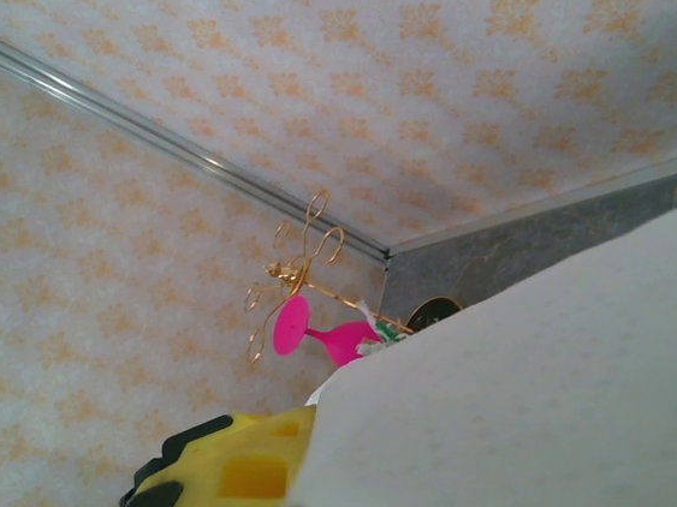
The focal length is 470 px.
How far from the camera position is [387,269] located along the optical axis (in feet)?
3.338

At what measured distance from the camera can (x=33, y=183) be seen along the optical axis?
72.5 cm

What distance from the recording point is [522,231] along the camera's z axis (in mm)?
740

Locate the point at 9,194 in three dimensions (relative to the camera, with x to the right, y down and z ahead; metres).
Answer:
(-0.507, -0.092, 0.704)

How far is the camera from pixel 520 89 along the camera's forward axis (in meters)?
0.569

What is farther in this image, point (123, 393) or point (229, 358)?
point (229, 358)

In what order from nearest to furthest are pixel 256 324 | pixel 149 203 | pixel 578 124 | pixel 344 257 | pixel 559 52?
1. pixel 559 52
2. pixel 578 124
3. pixel 149 203
4. pixel 256 324
5. pixel 344 257

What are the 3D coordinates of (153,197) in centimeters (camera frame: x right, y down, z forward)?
(-33.0, -9.9, 82.7)

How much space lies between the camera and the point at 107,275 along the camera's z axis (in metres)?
0.762

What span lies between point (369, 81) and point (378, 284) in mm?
548

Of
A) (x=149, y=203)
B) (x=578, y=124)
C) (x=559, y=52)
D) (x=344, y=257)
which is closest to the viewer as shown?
(x=559, y=52)

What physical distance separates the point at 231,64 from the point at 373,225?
1.514ft

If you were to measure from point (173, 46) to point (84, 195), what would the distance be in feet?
0.970

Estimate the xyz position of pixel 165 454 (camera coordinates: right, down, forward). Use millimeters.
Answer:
(-84, 97, 224)

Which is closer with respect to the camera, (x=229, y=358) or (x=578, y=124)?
(x=578, y=124)

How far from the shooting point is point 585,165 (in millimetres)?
658

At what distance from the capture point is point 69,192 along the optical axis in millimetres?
751

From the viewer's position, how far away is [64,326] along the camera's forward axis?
2.341 feet

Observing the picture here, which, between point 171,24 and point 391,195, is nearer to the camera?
point 171,24

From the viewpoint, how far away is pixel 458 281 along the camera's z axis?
0.813 m

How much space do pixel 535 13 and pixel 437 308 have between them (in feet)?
1.539

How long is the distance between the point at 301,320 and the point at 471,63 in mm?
361

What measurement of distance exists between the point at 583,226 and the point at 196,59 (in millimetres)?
591
